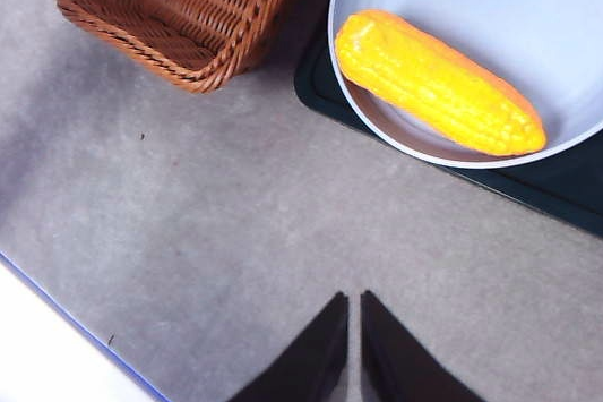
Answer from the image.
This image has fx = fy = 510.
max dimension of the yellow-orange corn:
13.4 centimetres
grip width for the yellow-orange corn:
4.3 centimetres
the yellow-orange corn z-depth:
28.8 centimetres
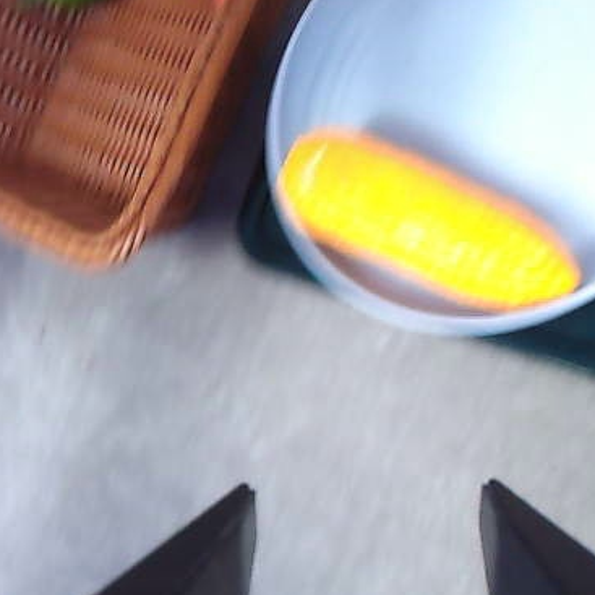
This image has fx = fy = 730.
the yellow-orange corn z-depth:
29.8 centimetres
